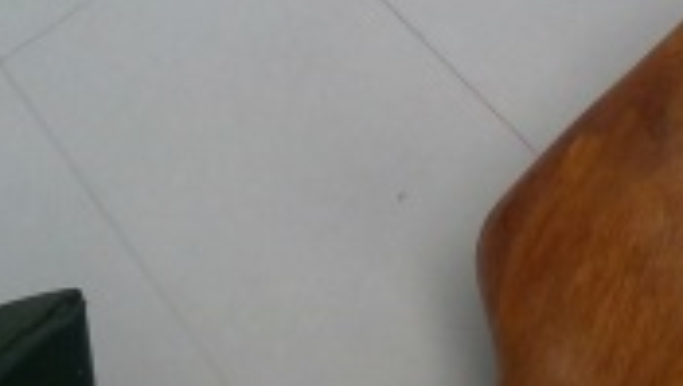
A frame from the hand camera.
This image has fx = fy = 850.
Looking at the spot at pixel <626, 134> and the spot at pixel <177, 274>, the one further back is the spot at pixel <177, 274>.
Straight-line distance, the spot at pixel <310, 220> to the spot at pixel <626, 134>: 83 mm.
Seen from the camera, the spot at pixel <427, 25> lies at a depth of 229 mm.
The 3D distance between the spot at pixel <298, 118> and the spot at pixel <427, 25> comes to 43 mm.
In this image, the depth of the spot at pixel <224, 337> is roughly 202 mm.
The distance between the lens and the spot at pixel <240, 333> is 201 mm.
